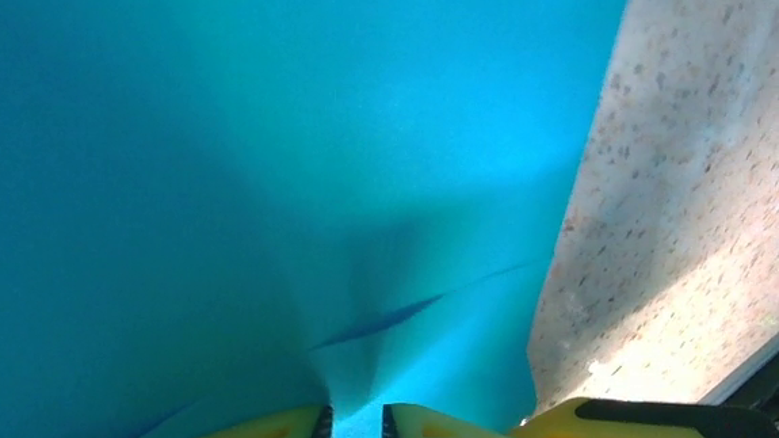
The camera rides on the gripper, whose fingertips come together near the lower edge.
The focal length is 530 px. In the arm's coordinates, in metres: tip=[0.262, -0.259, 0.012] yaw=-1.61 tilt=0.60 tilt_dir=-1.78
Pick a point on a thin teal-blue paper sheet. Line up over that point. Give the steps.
Thin teal-blue paper sheet: pixel (244, 160)
Going straight down, the gripper lands at: (341, 415)
Offset right in the picture ~ -0.012 m
Offset up in the picture ~ 0.054 m
Picture right, in the arm's axes = (cos(yaw), sin(yaw)) = (cos(-1.61), sin(-1.61)) = (-0.039, -0.999)
Picture up, in the arm's axes = (-sin(yaw), cos(yaw)) = (0.999, -0.039)
Move = offset right * picture right + offset up * picture up = -0.012 * (-0.039, -0.999) + 0.054 * (0.999, -0.039) = (0.054, 0.010) m
New position = tip + move = (0.262, -0.259) + (0.054, 0.010) = (0.316, -0.249) m
Distance to move = sqrt(0.054**2 + 0.010**2) = 0.055 m
Already lined up (within 0.02 m)? 0.055 >= 0.02, so no
